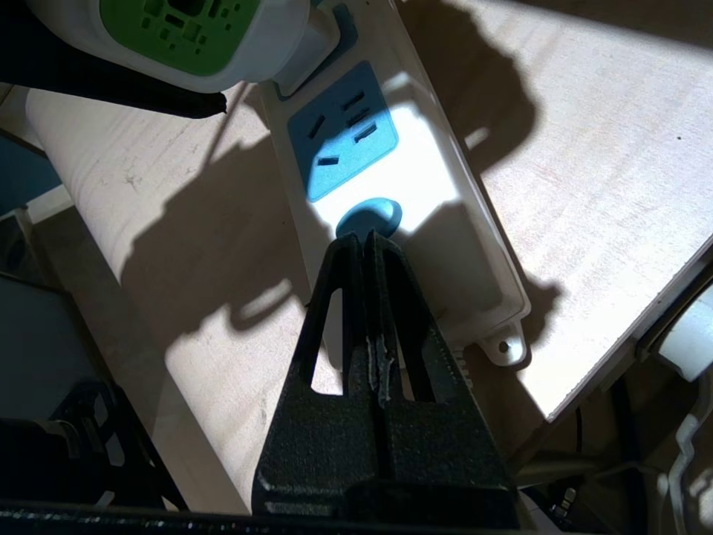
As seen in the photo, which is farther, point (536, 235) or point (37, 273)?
point (37, 273)

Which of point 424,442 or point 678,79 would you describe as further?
point 678,79

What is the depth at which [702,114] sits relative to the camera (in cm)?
13.0

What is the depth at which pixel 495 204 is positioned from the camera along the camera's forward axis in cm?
15.6

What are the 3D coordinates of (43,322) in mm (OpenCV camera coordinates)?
(-800, 141, 1149)

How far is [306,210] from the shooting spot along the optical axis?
0.496 ft

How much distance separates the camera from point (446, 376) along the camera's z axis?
0.09m

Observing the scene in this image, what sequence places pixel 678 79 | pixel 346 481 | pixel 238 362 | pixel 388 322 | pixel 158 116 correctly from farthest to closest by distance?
pixel 158 116 > pixel 238 362 > pixel 678 79 > pixel 388 322 > pixel 346 481

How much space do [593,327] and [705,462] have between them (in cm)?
66.2

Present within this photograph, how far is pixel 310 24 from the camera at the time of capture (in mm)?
142

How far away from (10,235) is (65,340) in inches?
23.17

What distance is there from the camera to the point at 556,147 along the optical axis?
0.15 meters

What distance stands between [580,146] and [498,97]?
33mm

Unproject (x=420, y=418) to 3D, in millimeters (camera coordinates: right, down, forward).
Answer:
(10, 25, 79)

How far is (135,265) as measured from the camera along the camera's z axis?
238 millimetres

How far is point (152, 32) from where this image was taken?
11.3cm

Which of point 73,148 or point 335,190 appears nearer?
point 335,190

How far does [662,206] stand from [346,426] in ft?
0.35

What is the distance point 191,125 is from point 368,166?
13.6cm

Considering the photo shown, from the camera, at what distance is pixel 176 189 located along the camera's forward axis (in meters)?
0.23

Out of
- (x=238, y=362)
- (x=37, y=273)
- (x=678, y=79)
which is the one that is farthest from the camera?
(x=37, y=273)

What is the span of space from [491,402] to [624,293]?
1.88 inches

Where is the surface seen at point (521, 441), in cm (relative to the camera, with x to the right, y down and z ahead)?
(4.7, 5.0, 13.9)
